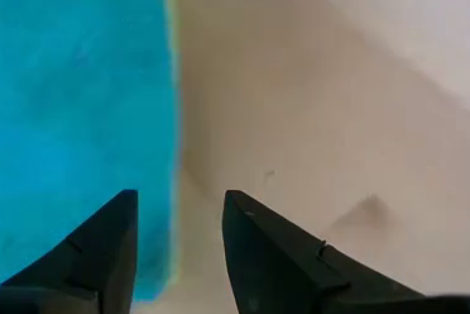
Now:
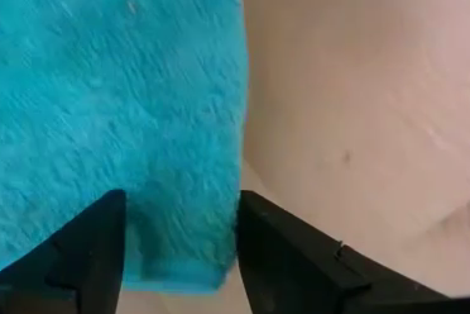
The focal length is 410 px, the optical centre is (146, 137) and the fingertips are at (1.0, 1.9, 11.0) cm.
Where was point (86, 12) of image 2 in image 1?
[47, 63]
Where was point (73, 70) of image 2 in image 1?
[40, 119]
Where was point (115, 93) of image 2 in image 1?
[77, 137]
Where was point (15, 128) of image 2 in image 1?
out of view
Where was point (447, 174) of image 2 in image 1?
[346, 180]
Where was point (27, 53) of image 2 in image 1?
[0, 105]
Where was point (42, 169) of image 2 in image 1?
[18, 208]
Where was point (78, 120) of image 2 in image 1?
[47, 163]
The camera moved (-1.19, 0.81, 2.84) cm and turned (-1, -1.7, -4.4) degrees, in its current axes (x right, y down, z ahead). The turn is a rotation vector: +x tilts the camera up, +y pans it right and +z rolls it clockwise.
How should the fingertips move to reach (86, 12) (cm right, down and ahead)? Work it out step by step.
In image 1: (47, 63)
Lens distortion: small
With the camera's turn undone = (47, 63) rotated by (1, 1.7, 4.4) degrees = (66, 49)
Disparity in y = 49 - 12 = 37 px
Pixels from centre = 49 - 137 = -88 px
Depth = (focal length * move down - pixels from centre * move ahead) / disparity = (410 * 0.81 - (-88) * 2.84) / 37 = (332.1 - (-249.92)) / 37 = 582.02 / 37 = 15.7 cm
Right of the camera = (x - centre x) * depth / focal length = (86 - 146) * 15.7 / 410 = -2.3 cm
Down from the camera = (y - centre y) * depth / focal length = (12 - 137) * 15.7 / 410 = -4.8 cm
From the fingertips = (right, down, depth) - fingertips = (-2.3, -4.8, 15.7) - (1.0, 1.9, 11.0) = (-3.3, -6.7, 4.7) cm
If I closed now, would that point be between the fingertips? no
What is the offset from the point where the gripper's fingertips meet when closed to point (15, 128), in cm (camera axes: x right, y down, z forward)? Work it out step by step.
In image 1: out of view, so can't triangulate
Estimated depth ~ 13.8 cm
Right of the camera = (x - centre x) * depth / focal length = (15 - 146) * 13.8 / 410 = -4.4 cm
Down from the camera = (y - centre y) * depth / focal length = (128 - 137) * 13.8 / 410 = -0.3 cm
From the fingertips = (right, down, depth) - fingertips = (-4.4, -0.3, 13.8) - (1.0, 1.9, 11.0) = (-5.4, -2.2, 2.8) cm
If I closed now, would that point be between the fingertips? no
